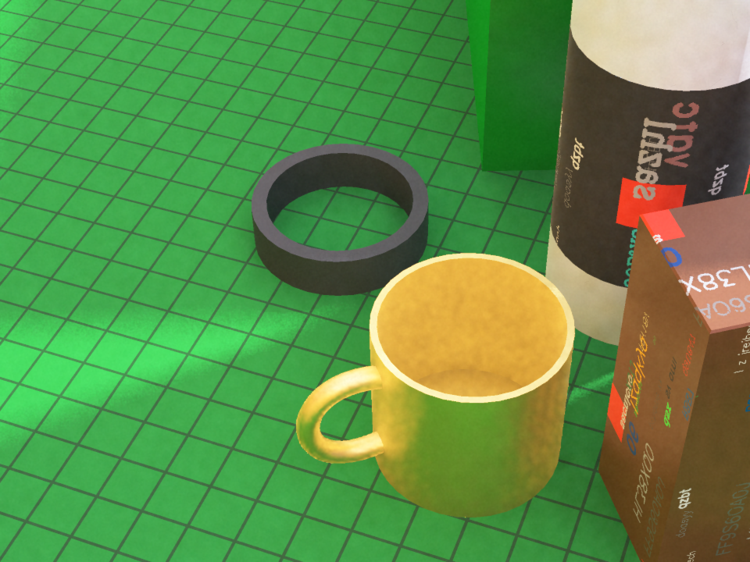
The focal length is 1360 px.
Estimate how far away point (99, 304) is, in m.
0.686
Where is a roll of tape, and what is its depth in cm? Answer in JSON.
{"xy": [338, 173], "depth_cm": 74.0}
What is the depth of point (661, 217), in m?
0.495
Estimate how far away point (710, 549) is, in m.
0.555
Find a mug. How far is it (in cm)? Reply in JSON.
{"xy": [462, 353], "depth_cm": 63.8}
